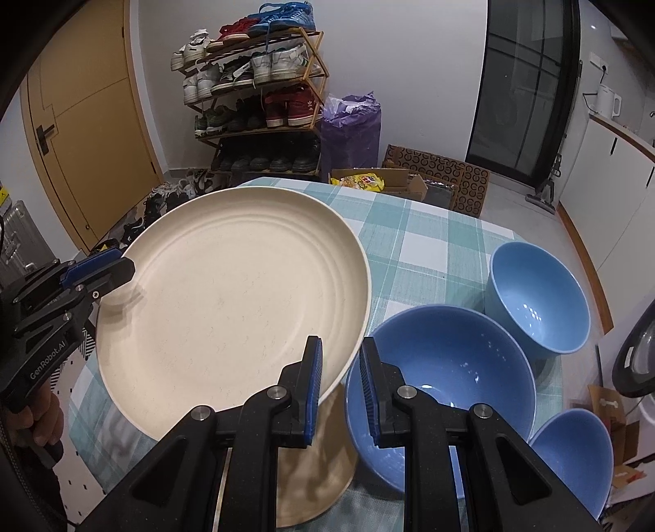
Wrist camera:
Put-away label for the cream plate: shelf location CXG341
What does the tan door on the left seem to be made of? It seems to be made of wood.
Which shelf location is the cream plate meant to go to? Shelf location CXG341
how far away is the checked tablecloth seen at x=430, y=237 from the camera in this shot 408 millimetres
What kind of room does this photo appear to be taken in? It looks like the inside of a home, near a door and some kitchen cabinets.
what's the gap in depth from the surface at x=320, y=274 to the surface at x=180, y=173 1437 millimetres
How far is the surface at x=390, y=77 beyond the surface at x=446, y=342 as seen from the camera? 538 millimetres
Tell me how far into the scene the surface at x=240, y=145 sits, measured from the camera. 1101 millimetres
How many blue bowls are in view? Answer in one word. Three
